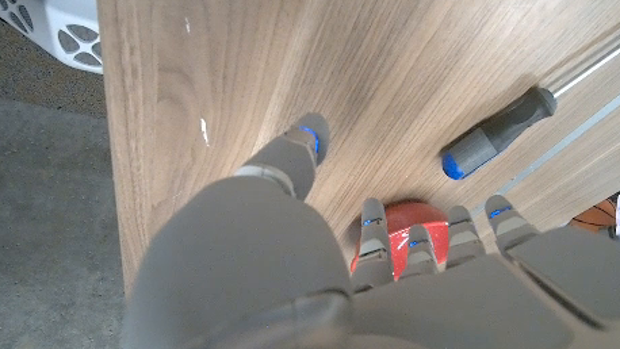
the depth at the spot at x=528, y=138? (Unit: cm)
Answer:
33.0 cm
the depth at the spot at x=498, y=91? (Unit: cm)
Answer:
27.1 cm
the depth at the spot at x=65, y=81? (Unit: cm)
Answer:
118.4 cm
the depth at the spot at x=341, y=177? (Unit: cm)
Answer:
33.3 cm
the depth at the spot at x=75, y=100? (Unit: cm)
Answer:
123.7 cm
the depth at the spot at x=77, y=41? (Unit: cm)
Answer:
71.9 cm
